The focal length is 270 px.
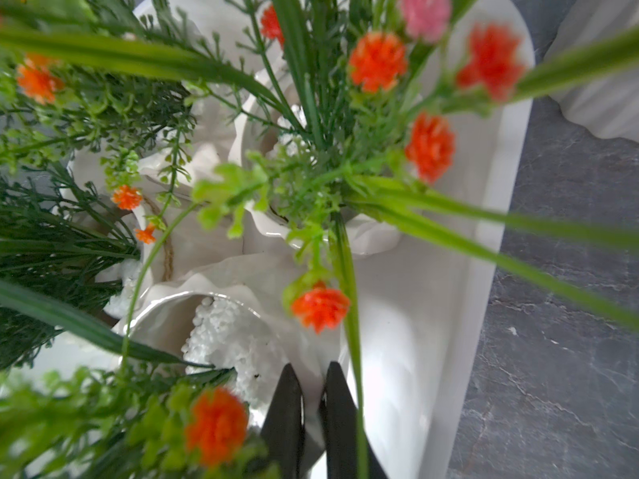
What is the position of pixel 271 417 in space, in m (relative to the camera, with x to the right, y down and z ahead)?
(-0.013, 0.043, 0.071)

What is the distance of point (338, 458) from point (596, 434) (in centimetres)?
17.0

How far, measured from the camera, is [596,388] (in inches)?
5.74

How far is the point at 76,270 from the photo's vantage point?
0.435 ft

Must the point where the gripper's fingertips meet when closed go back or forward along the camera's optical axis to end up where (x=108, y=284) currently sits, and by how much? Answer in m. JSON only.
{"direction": "forward", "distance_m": 0.049}

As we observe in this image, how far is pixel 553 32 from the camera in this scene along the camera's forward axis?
0.552 ft

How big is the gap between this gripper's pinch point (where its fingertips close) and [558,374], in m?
0.144

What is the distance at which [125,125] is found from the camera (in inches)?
4.04

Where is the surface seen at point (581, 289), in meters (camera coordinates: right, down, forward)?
(0.145, 0.026, 0.151)

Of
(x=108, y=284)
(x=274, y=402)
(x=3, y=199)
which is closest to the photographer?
(x=274, y=402)

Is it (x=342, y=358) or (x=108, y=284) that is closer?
(x=342, y=358)

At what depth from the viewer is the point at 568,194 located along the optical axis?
0.518 feet

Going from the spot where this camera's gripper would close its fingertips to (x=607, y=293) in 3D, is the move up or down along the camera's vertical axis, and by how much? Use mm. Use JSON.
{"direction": "up", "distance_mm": 21}

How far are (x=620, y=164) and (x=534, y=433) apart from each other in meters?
0.148

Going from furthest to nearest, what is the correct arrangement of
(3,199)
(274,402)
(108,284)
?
(108,284) > (3,199) > (274,402)

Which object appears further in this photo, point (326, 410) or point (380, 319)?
point (380, 319)

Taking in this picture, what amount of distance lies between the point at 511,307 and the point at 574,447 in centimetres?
7.0

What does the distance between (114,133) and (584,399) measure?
253 millimetres

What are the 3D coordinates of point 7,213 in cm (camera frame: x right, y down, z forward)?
(-12.9, -1.0, 10.9)

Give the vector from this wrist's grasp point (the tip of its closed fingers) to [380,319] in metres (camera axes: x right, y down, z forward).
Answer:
(0.040, -0.001, 0.078)

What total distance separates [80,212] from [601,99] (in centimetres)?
27.0

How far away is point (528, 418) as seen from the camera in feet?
0.500

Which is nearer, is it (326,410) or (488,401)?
(326,410)

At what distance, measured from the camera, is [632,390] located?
0.465 ft

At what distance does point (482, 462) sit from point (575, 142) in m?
0.181

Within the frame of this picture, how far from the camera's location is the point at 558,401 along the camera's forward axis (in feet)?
0.491

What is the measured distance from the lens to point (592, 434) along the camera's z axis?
0.144 metres
